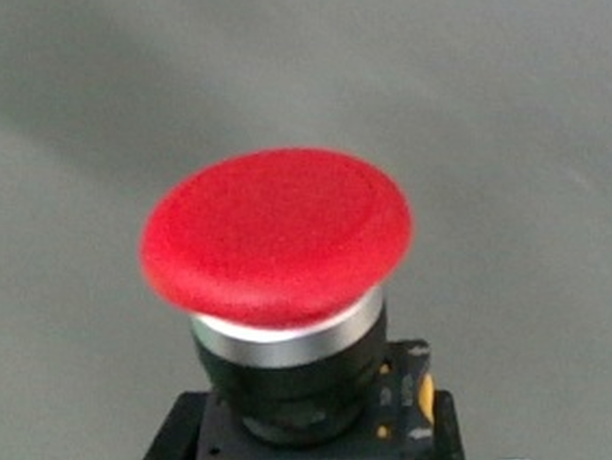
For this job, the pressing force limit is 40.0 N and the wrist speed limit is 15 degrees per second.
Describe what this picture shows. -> A red mushroom-shaped push button with a silver collar and a black body stands in front of a plain grey surface.
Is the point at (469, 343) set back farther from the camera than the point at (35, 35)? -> Yes
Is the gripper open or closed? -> Can't tell; no gripper fingers are visible.
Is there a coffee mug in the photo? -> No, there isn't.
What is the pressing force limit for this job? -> 40.0 N
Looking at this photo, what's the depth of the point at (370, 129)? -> Along the camera's viewing axis, the point at (370, 129) is 226 millimetres out.
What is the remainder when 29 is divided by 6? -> The remainder is 5.
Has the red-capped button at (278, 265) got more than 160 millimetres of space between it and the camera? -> No
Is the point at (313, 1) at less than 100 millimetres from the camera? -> No
